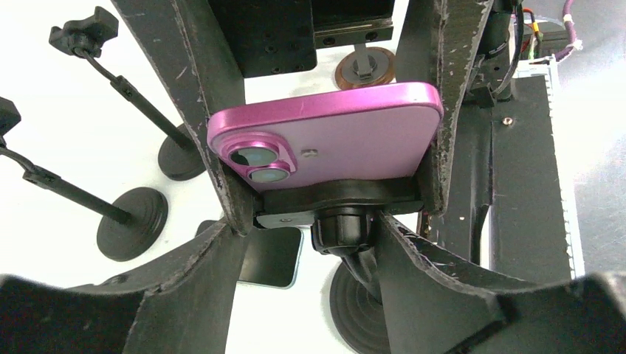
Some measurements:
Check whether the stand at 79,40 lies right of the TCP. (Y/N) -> N
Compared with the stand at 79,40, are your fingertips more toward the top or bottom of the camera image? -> bottom
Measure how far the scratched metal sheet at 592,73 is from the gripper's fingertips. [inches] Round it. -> 16 in
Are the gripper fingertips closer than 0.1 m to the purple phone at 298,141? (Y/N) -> Y
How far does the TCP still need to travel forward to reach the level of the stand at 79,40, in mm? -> 251 mm
